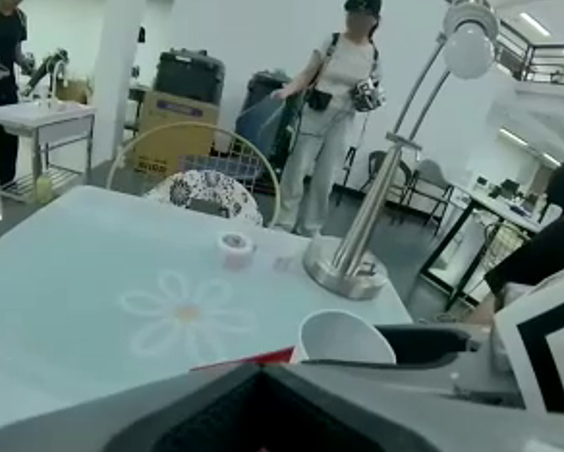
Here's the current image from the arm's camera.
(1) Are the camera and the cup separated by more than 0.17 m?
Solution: Yes.
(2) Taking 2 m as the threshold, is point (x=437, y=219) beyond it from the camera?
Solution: Yes.
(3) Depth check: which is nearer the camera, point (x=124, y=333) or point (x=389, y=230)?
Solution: Point (x=124, y=333), it seems.
